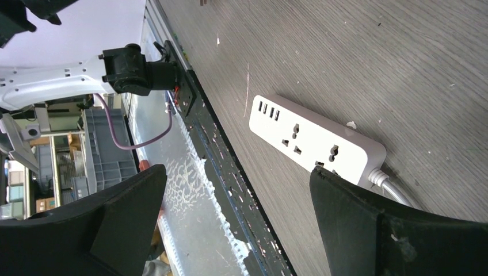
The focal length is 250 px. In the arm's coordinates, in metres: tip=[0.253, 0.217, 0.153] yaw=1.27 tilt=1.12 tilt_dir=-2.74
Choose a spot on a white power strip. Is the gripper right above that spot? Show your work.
White power strip: at (317, 142)
Spot straight below the gripper: (343, 152)
Error right in the picture ~ -0.027 m
Error up in the picture ~ 0.006 m
Picture right, in the arm's axes = (cos(yaw), sin(yaw)) = (cos(1.27), sin(1.27)) = (0.296, 0.955)
Picture up, in the arm's axes = (-sin(yaw), cos(yaw)) = (-0.955, 0.296)
Move = error right * picture right + error up * picture up = -0.027 * (0.296, 0.955) + 0.006 * (-0.955, 0.296) = (-0.014, -0.024) m
Goal = tip + move = (0.253, 0.217) + (-0.014, -0.024) = (0.239, 0.193) m
Length of the move = sqrt((-0.014)**2 + (-0.024)**2) = 0.028 m
Lined up (within 0.02 m)? 0.028 >= 0.02, so no
